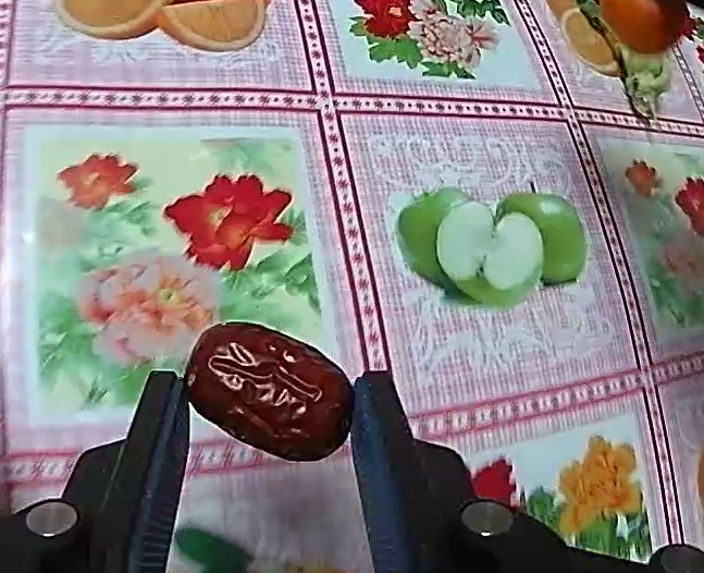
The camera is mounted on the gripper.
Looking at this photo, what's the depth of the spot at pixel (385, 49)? 0.271 metres.
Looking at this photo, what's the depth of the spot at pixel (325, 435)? 0.120 metres.
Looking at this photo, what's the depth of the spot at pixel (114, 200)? 0.207 metres.
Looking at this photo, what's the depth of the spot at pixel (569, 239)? 0.272 metres.
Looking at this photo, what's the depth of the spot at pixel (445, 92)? 0.275 metres.
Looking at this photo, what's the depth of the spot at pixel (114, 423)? 0.186 metres.
